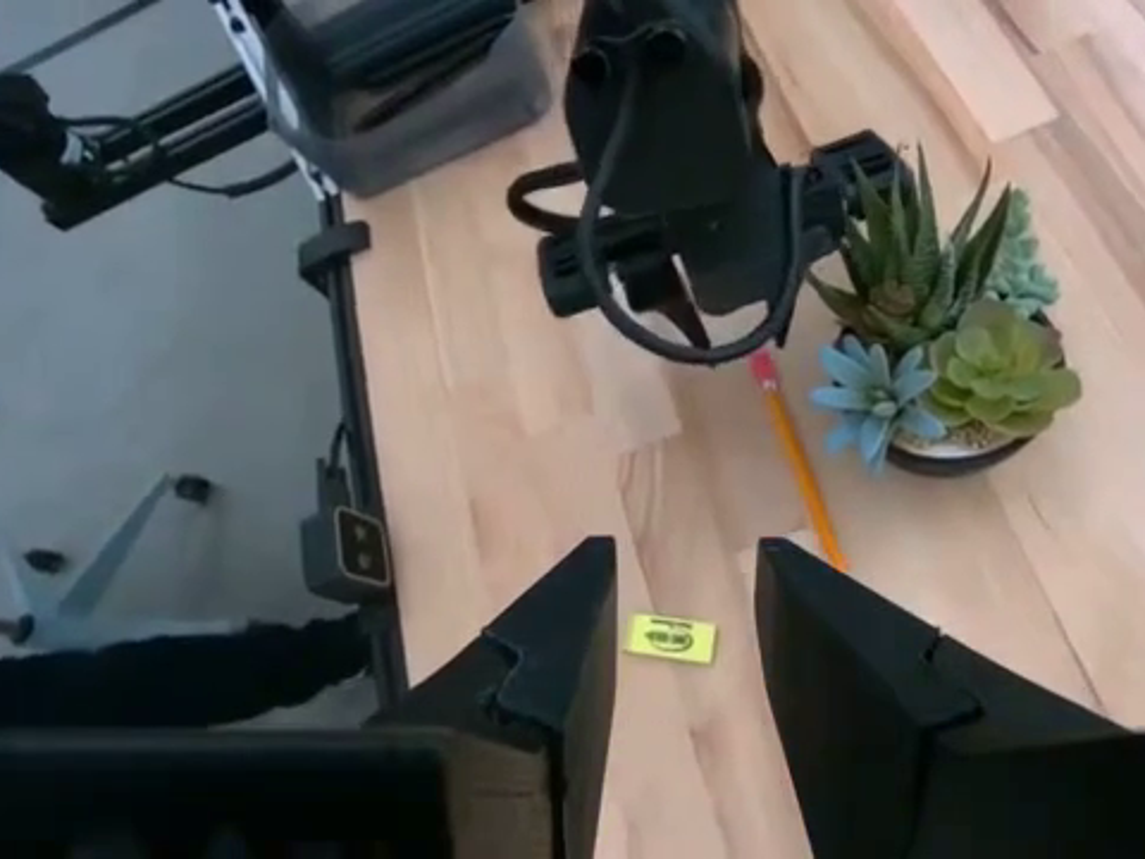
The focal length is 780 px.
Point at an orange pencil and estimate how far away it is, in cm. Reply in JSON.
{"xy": [814, 502], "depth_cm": 41.1}
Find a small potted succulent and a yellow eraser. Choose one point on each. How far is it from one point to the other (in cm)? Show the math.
Small potted succulent: pixel (948, 297), depth ≈ 33.8 cm
Yellow eraser: pixel (678, 640), depth ≈ 40.3 cm
Gap across the image ≈ 20.2 cm
Depth gap = 40.3 - 33.8 = 6.5 cm
Straight-line distance = sqrt(gap across the image^2 + depth gap^2) = sqrt(20.2^2 + 6.5^2) = 21.2 cm
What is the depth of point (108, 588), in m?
1.575
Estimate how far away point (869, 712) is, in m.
0.070
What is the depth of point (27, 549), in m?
1.685
